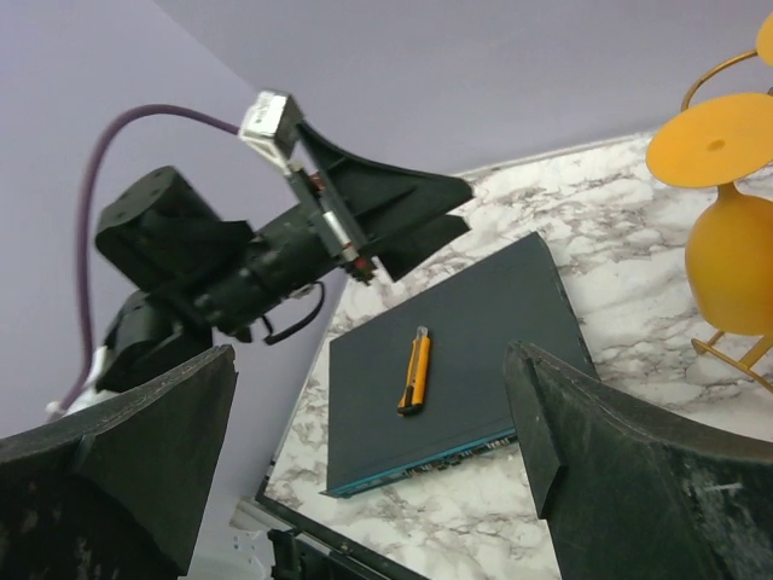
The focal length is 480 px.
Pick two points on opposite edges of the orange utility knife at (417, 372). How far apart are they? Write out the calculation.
Real span ≈ 13.9 cm
Edge pixels: (408, 414), (428, 331)
Apparent span = sqrt((428 - 408)^2 + (414 - 331)^2) = 85 px
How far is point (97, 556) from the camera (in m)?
0.079
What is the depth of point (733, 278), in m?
0.327
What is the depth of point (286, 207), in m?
1.021
